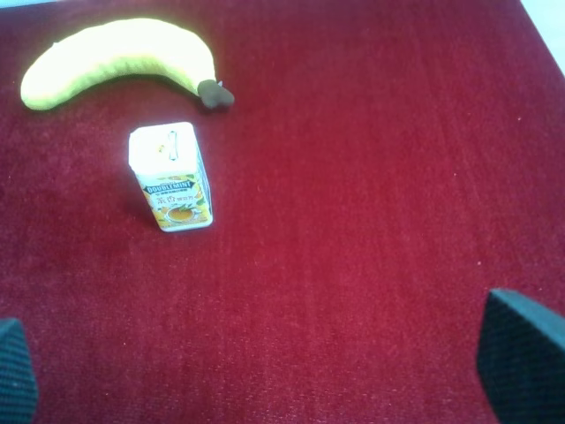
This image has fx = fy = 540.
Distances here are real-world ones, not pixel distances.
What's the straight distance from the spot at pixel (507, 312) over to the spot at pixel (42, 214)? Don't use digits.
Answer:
Forty centimetres
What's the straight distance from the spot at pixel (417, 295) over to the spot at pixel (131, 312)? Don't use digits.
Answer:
Twenty centimetres
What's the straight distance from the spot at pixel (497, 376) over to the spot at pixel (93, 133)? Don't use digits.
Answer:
Forty-three centimetres
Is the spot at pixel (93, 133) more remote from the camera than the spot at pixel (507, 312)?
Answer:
Yes
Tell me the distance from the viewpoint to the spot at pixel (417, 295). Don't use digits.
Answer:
Thirty-eight centimetres
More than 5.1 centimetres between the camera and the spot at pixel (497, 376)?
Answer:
Yes
